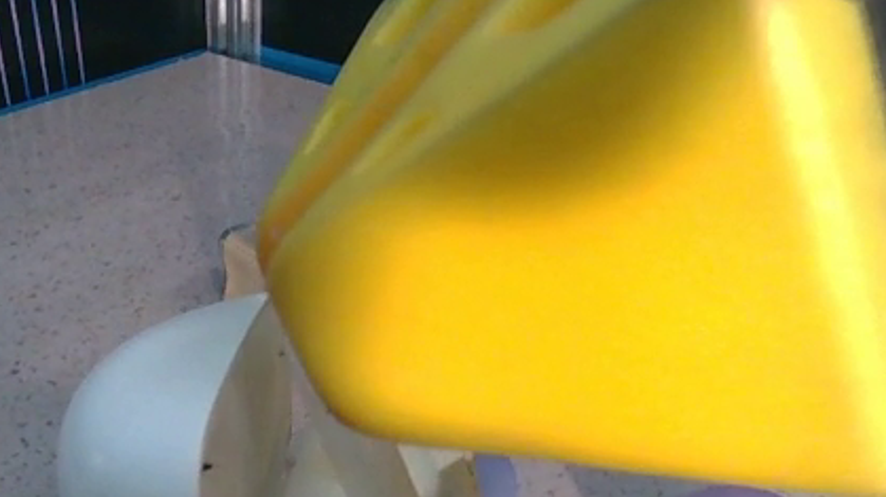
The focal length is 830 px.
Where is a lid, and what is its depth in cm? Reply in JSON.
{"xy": [176, 430], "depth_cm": 6.0}
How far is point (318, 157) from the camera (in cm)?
7.0
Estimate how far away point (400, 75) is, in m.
0.067
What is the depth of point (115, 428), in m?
0.062
